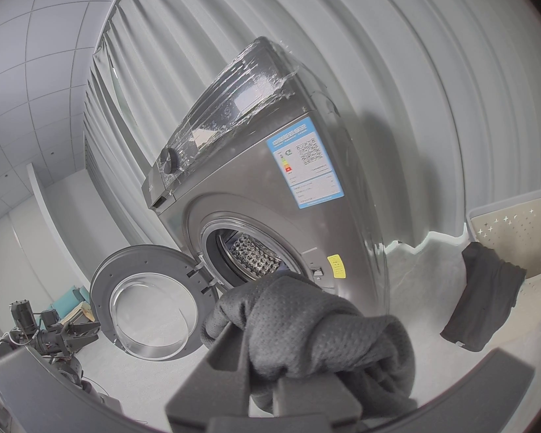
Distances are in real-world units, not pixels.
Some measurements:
The distance from the point at 229,171 to the point at 377,143 is 668 mm.
The 3D distance between the point at 289,226 and the point at 156,115 comes to 1357 mm.
The distance between the lens and the point at 229,171 is 280 mm.
Between the point at 156,115 and the point at 151,330, the nearer to the camera turns out to be the point at 151,330.
